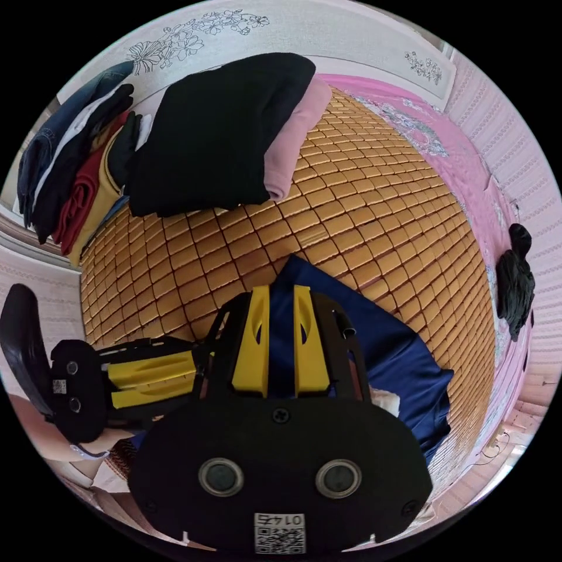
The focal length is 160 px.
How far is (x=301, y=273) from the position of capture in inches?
7.92

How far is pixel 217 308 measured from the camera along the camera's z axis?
202 millimetres

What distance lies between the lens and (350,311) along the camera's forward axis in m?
0.192

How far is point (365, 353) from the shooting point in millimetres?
185
